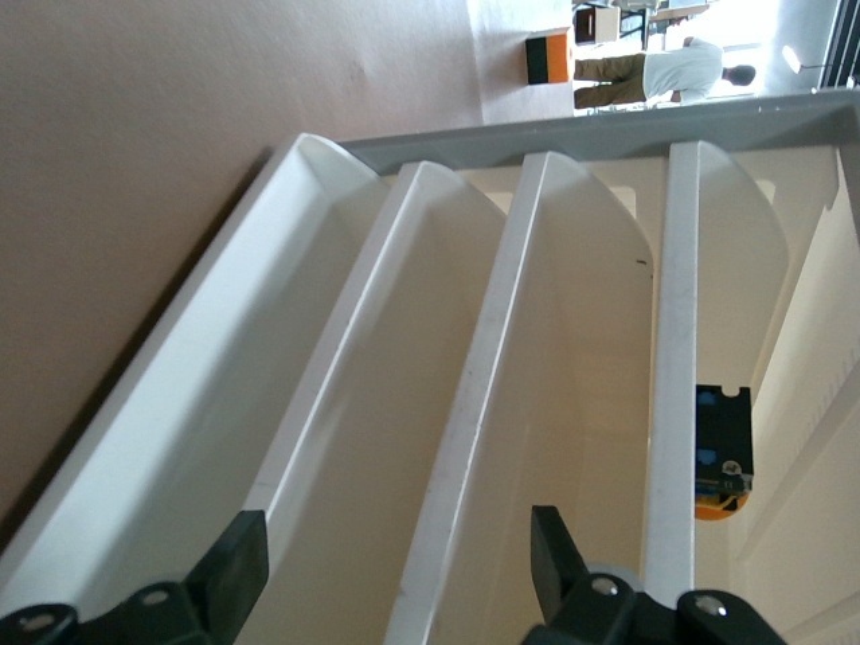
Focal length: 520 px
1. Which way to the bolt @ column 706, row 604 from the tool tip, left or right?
Right
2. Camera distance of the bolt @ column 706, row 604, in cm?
Around 9.9 centimetres
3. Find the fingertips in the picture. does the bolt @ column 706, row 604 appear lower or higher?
Lower
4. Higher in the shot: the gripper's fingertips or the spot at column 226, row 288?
The spot at column 226, row 288
